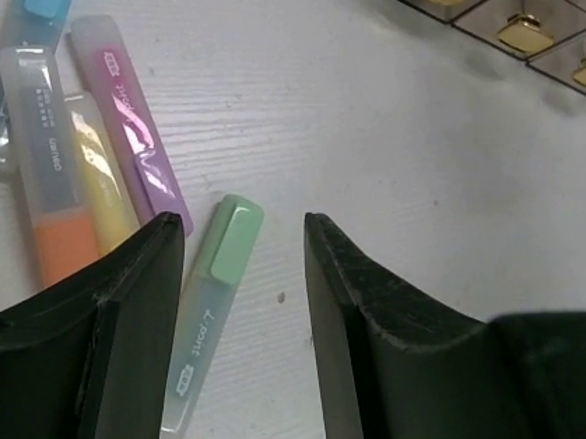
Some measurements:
Query: In a Cartesian frame with y pointing up over the image, would subtracting the y of the purple highlighter located at (106, 67) from the y of the green highlighter located at (227, 245) give a negative or positive number?
Result: negative
Query: To help someone find the purple highlighter located at (106, 67), should I tell them to look left of the green highlighter located at (227, 245) in the image?
Result: yes
Query: If the image were spun a whole turn in its own plane, would the green highlighter located at (227, 245) lie to the right or left of the purple highlighter located at (106, 67)?
Result: right
